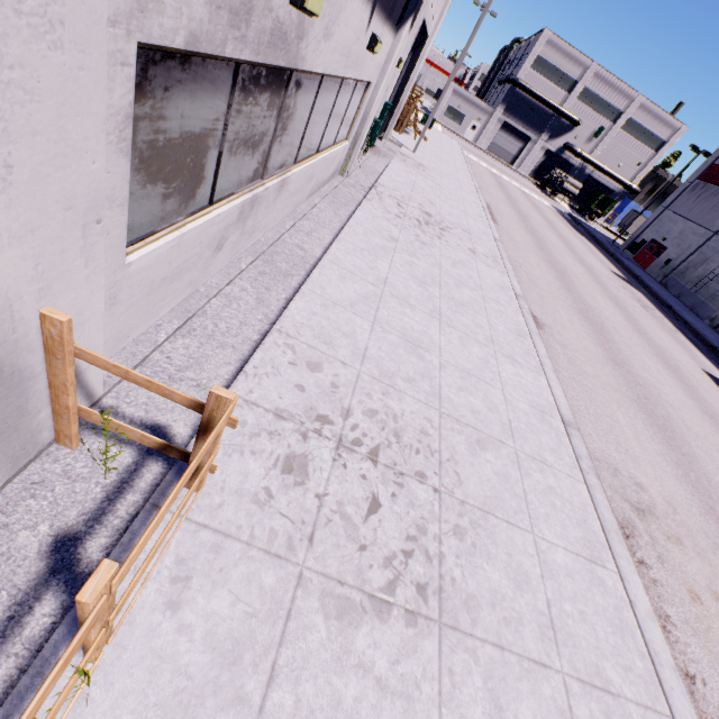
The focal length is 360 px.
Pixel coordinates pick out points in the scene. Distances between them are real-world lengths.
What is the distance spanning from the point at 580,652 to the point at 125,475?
433 cm

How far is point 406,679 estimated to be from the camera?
2.59 meters

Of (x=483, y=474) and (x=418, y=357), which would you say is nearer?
(x=483, y=474)

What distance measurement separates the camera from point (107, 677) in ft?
6.47

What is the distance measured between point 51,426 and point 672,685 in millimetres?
6016

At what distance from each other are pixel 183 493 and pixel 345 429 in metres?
1.71

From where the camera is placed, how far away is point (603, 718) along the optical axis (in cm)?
302

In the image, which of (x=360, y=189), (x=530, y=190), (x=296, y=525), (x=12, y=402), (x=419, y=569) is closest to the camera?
(x=12, y=402)

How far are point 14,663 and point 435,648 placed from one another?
8.82 ft

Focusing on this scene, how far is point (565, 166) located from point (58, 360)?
7126 cm

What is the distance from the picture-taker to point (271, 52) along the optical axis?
11.5 feet

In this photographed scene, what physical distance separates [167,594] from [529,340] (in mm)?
8092

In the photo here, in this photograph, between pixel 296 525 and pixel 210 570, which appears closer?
pixel 210 570

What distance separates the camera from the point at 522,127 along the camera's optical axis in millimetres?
54344

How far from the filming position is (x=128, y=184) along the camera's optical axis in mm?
2504

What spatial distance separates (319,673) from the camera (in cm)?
239

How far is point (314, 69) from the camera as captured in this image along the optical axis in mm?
4801

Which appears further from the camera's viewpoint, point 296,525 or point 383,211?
point 383,211

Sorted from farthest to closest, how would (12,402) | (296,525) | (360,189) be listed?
(360,189), (296,525), (12,402)

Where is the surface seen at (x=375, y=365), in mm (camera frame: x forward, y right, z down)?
(5016, 227, 86)

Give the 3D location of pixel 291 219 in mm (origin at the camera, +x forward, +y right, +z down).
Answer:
(7309, -1382, -2843)

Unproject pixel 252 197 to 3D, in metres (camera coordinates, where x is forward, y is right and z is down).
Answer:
(4.91, -1.47, -2.22)

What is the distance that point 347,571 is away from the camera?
115 inches
